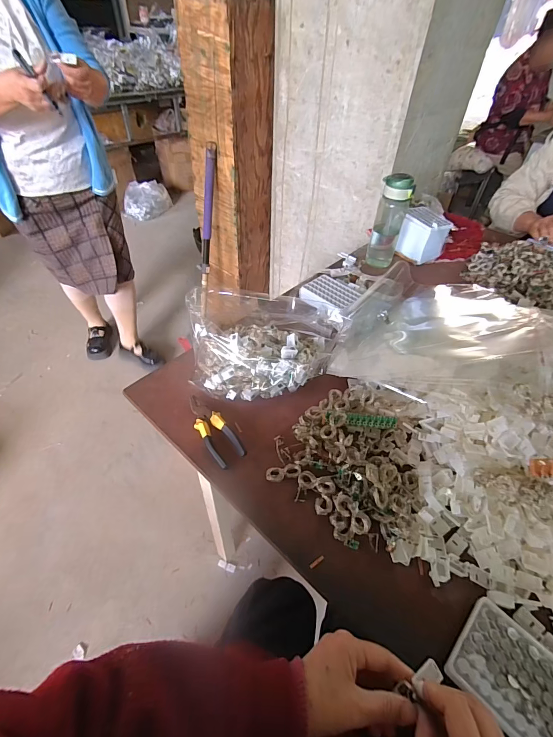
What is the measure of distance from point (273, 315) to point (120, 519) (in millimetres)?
971

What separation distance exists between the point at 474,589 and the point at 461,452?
16.9 cm

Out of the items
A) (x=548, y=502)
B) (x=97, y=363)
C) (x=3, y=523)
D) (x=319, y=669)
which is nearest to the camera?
(x=319, y=669)

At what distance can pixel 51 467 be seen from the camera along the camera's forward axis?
130.3cm

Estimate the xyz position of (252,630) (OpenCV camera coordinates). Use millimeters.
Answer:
(-46, 501, 665)

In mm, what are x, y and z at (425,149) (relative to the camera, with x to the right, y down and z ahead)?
(449, -661, 1050)

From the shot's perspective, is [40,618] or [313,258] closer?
[40,618]

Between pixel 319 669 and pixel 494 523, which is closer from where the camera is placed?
pixel 319 669

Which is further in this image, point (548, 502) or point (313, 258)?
point (313, 258)

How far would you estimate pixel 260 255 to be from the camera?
1464 mm

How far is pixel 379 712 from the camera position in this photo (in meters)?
0.291

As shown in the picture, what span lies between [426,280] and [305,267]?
0.537 metres

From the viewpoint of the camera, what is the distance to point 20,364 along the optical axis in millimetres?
1671

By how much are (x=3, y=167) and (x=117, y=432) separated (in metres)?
0.943

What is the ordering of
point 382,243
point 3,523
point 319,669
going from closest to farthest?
1. point 319,669
2. point 382,243
3. point 3,523

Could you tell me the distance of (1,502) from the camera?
120.4 cm

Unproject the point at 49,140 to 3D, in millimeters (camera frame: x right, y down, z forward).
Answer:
(-687, -691, 1050)

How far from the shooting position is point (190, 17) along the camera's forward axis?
97.1 centimetres

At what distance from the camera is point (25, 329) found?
186.6 centimetres

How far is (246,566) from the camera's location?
1.069 metres

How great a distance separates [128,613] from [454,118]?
69.49 inches

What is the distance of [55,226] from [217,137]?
64.0 cm

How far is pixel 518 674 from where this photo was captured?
1.179 feet
